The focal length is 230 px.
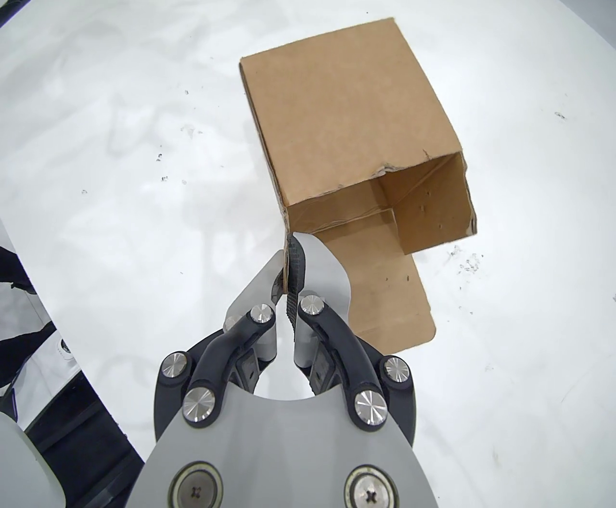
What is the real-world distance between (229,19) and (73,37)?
18.4 centimetres

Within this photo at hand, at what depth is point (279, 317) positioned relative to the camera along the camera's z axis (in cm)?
17.2

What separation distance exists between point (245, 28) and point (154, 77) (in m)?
0.10

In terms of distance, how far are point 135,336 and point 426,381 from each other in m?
0.22

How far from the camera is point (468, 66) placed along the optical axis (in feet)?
0.62

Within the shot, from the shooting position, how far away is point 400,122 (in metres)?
0.10

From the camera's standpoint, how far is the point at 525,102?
0.591 feet

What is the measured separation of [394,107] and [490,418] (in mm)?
214

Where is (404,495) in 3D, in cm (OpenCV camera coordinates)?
(2.3, 5.0, 4.2)

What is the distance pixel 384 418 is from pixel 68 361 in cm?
69.1

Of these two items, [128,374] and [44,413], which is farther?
[44,413]

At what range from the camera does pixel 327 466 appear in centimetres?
4.7

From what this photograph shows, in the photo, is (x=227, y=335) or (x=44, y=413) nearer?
(x=227, y=335)

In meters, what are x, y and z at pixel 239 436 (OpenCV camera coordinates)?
(-0.012, 0.044, 0.053)

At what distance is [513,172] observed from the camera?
172 mm

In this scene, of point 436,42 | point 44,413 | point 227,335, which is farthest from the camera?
point 44,413

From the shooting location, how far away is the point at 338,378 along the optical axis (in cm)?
6.6

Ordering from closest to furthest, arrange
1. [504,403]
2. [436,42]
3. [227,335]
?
1. [227,335]
2. [504,403]
3. [436,42]

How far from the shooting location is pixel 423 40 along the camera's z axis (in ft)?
0.64

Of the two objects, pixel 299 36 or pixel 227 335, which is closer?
pixel 227 335

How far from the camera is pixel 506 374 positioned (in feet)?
0.50

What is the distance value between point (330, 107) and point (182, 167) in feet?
0.48

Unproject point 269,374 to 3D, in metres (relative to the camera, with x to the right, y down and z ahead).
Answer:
(-0.016, 0.092, 0.166)
